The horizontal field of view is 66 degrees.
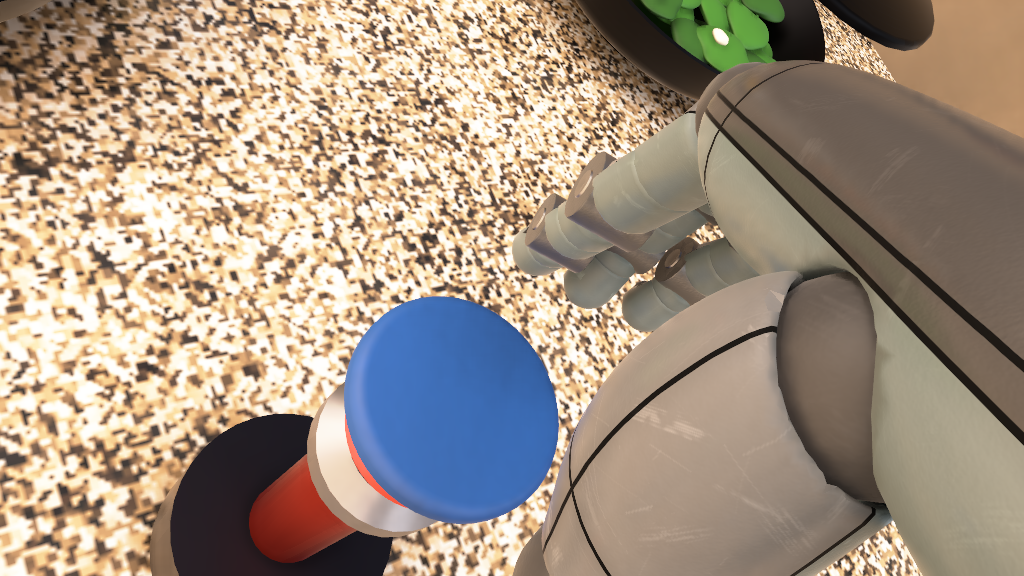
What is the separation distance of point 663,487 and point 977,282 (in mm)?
40

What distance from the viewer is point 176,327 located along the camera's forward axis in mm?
413

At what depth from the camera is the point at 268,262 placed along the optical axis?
45.7 cm

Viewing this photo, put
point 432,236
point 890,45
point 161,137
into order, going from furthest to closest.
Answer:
point 890,45 → point 432,236 → point 161,137

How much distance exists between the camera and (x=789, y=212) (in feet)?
0.328

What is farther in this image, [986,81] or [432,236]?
[986,81]

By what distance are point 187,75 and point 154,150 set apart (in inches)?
2.47

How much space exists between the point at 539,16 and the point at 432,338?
1.796ft

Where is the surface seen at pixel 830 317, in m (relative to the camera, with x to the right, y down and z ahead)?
(0.034, 0.003, 0.084)

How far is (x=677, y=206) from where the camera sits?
16.6 centimetres

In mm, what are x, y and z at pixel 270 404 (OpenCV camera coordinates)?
(-130, 63, 421)

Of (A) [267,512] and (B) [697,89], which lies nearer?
(A) [267,512]

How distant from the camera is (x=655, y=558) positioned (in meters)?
0.095

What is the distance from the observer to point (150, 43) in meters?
0.481

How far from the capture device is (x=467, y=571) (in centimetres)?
43.8

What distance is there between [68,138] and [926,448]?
464 mm

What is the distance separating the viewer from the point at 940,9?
1829 mm

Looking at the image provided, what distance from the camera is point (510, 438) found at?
22.8cm

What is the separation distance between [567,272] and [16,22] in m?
0.384

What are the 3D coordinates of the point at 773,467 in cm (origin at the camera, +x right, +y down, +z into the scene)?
(2.8, 1.9, 8.5)

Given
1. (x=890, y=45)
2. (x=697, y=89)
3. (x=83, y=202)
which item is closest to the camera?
(x=83, y=202)

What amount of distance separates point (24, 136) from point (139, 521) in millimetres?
214
